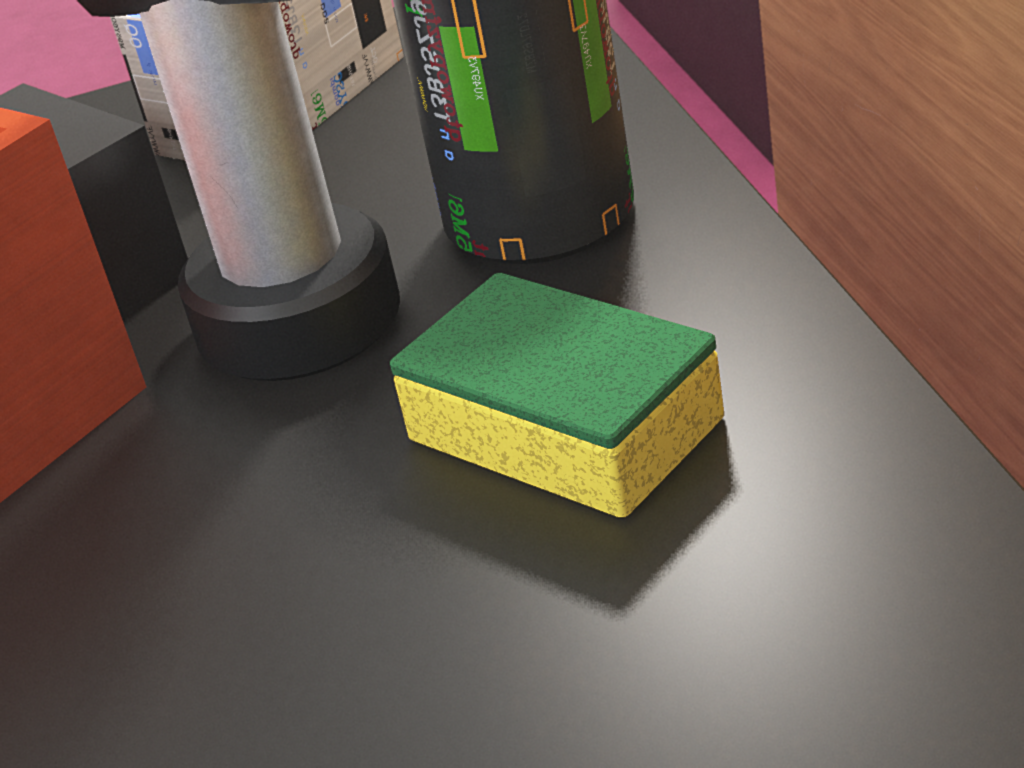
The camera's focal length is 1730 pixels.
> Tell me how far into the scene the spot at x=85, y=684 sits, measured from the camera. Round it.
55cm
> Tell me how far into the scene the sponge at x=561, y=391 sits, measured from the camera. Round it.
58cm
> Tell me how far into the scene the spot at x=279, y=715 sits, measured from the camera. Round it.
53cm
